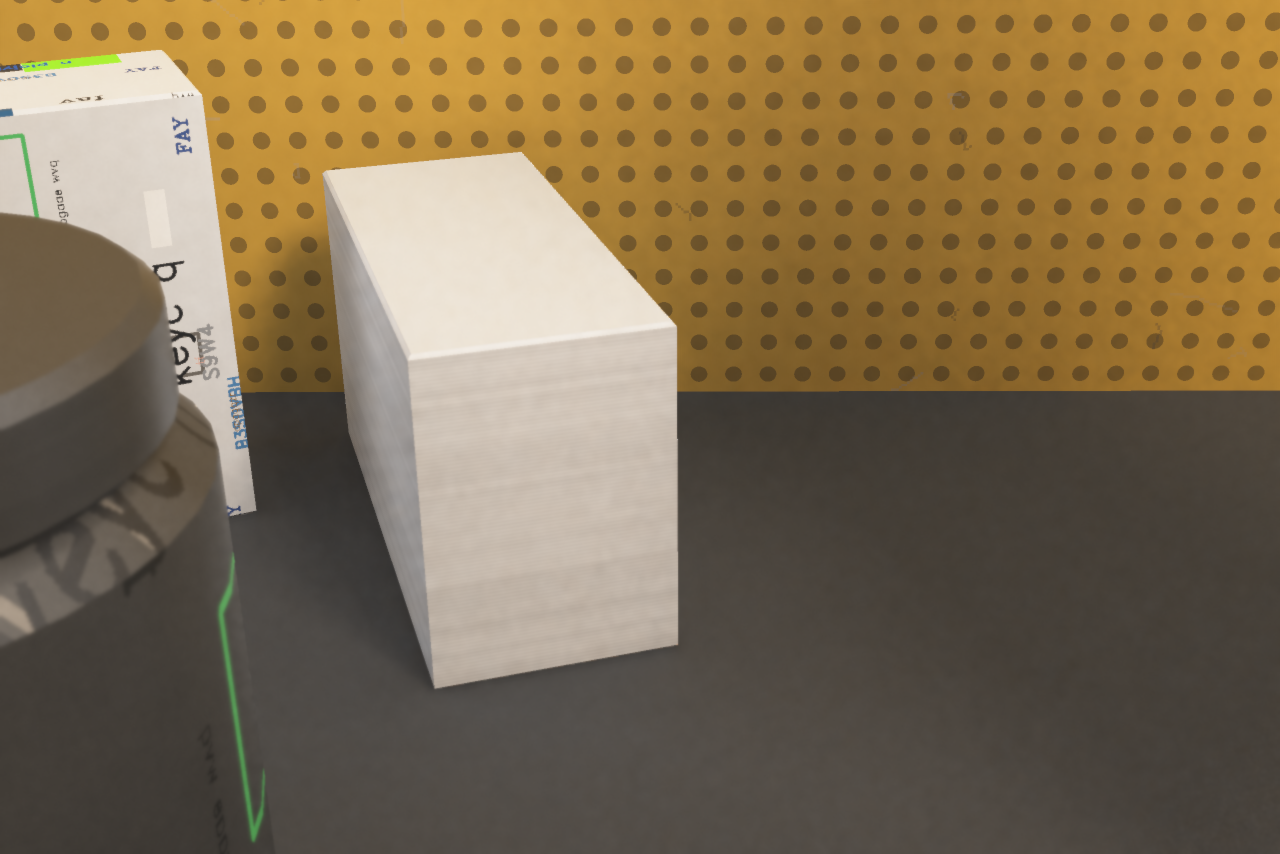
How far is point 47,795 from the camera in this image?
0.15 metres

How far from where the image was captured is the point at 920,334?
1.243 ft

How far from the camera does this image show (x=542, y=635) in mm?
277

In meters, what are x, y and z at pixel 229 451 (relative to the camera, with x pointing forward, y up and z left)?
(0.326, -0.005, 0.083)

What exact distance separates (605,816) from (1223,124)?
21.5 centimetres

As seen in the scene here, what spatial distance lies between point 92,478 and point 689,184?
0.23 m

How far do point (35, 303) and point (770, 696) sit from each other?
0.15 m

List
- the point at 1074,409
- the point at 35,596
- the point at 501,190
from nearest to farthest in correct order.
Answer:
the point at 35,596 → the point at 501,190 → the point at 1074,409

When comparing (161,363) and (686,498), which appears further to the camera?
(686,498)

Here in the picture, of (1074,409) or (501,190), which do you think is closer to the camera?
(501,190)

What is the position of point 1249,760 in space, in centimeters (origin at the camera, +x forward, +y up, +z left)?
(25.5, -5.3, -9.6)

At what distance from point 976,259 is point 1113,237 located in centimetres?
3.1

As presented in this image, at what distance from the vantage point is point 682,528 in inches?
12.82

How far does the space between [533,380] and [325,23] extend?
0.442 ft

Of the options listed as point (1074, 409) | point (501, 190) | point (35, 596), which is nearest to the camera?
point (35, 596)

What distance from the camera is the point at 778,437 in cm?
36.3

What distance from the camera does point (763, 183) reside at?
36.4 cm

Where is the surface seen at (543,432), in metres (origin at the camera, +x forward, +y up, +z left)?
(0.261, -0.001, 0.016)

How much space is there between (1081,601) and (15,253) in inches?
7.88

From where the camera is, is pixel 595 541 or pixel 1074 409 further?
pixel 1074 409

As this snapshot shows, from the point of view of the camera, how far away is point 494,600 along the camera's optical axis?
0.889 ft

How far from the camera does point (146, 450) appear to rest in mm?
159

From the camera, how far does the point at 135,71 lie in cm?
31.1
